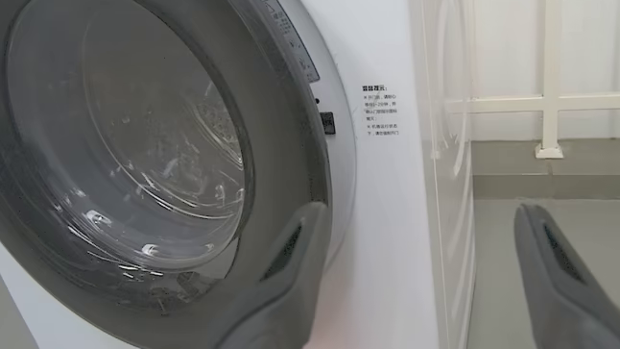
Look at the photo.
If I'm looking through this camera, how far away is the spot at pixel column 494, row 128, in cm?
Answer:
142.6 centimetres.
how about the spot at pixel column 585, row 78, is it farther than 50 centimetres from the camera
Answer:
Yes.
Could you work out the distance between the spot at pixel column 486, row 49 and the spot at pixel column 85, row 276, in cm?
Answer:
118.0 centimetres.
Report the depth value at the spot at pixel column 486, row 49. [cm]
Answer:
134.9 centimetres.
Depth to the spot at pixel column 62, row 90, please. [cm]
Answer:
61.8 centimetres.
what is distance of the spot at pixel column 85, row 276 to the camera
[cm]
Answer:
62.6 centimetres.
